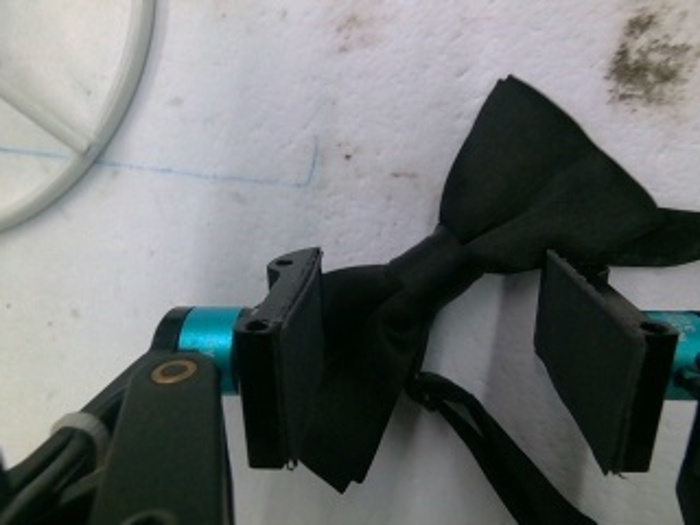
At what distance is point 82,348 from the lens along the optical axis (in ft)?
0.475

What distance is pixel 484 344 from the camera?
0.117 metres

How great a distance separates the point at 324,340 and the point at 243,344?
0.028 m

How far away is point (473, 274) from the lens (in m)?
0.107

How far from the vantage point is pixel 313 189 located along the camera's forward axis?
12.8 centimetres

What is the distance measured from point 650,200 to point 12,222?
6.85 inches

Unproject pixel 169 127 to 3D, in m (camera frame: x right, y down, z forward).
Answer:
(-0.051, -0.038, 0.138)

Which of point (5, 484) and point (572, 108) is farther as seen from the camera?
point (572, 108)

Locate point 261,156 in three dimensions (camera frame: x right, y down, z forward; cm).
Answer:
(-2.4, -2.9, 13.1)

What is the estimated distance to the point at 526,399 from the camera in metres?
0.114

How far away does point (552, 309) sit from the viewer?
0.088 meters

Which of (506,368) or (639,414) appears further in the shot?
(506,368)

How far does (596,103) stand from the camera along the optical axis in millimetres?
110

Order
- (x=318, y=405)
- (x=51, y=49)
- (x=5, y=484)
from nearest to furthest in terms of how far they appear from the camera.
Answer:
1. (x=5, y=484)
2. (x=318, y=405)
3. (x=51, y=49)

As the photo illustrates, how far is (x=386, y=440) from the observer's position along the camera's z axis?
0.402ft

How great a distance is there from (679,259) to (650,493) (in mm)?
56

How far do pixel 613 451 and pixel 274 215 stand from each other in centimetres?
9.5

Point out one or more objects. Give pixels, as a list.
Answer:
- black bow tie (534,197)
